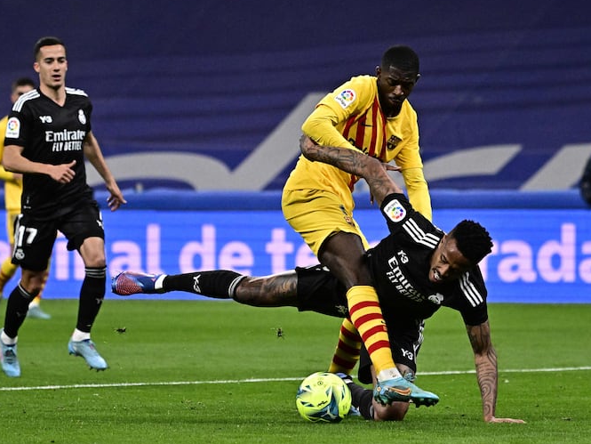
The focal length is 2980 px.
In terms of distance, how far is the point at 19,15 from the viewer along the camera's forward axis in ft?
146

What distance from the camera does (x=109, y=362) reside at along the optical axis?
21.9 metres

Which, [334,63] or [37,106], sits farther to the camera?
[334,63]

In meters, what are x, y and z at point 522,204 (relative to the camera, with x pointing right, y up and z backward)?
(2.62, 0.21, -34.43)

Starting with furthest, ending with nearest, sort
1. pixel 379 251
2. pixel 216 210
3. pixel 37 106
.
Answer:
1. pixel 216 210
2. pixel 37 106
3. pixel 379 251

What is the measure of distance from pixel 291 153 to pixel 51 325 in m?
14.1

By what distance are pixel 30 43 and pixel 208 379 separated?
2501 centimetres

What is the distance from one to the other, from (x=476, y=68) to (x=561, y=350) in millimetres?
18689

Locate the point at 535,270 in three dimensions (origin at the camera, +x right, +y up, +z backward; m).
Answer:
(2.63, -0.53, -32.67)

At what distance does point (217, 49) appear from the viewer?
43914 millimetres

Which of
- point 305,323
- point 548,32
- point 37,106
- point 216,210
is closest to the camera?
point 37,106

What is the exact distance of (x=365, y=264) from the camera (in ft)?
52.1

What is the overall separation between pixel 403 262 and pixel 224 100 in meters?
28.7

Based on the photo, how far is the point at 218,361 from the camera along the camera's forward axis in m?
22.2

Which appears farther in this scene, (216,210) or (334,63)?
(334,63)

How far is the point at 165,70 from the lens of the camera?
144ft

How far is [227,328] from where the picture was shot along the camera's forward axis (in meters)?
28.0

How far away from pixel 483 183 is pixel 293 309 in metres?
8.92

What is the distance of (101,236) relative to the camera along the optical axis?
2001 centimetres

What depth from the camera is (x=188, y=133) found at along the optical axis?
143ft

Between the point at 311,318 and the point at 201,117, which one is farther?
the point at 201,117

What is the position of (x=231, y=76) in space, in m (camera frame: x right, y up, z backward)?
(-0.94, 2.13, -43.82)

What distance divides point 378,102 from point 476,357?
7.91 feet
